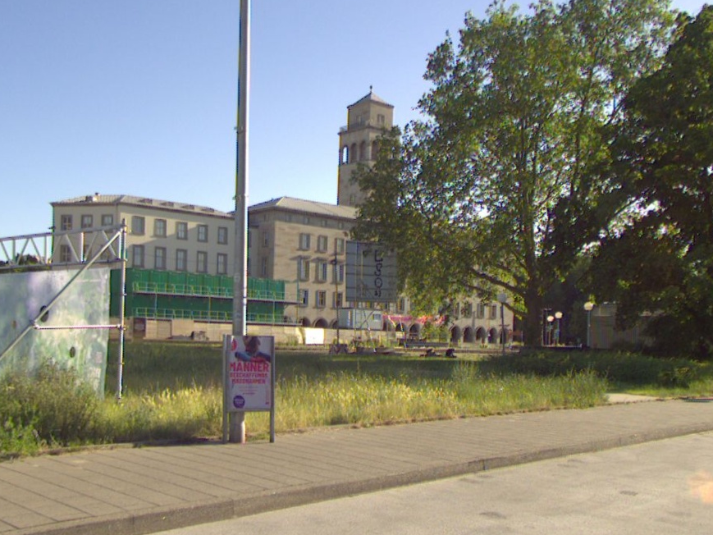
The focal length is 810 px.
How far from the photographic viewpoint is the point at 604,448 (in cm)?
1182

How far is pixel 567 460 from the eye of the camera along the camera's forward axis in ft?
34.1

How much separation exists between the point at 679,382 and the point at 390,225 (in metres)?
28.3

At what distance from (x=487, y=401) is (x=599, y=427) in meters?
2.46

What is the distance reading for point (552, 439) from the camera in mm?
11331

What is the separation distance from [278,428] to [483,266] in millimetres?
40355

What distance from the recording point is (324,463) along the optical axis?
8.21m

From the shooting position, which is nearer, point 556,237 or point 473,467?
point 473,467

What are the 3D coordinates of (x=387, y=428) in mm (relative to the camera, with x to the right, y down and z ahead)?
(424, 2178, 11452)

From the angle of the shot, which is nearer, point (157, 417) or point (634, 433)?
point (157, 417)

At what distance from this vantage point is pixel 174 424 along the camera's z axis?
31.2ft

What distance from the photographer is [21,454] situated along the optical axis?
7413 mm

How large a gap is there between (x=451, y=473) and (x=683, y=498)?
7.44 ft

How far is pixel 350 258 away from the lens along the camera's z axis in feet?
165

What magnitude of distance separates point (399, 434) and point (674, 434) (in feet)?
18.3

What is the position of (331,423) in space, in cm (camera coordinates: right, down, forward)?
(-36, 209, 1123)

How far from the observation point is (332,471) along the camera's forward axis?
7835mm

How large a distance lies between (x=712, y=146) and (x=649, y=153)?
2.41 m

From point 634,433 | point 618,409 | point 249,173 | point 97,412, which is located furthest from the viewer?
point 618,409

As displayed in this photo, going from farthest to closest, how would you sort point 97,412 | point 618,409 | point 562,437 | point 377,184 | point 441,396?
point 377,184
point 618,409
point 441,396
point 562,437
point 97,412

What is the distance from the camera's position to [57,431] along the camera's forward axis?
8.43 meters

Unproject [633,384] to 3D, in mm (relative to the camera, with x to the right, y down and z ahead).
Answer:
(7806, 3266, 24278)
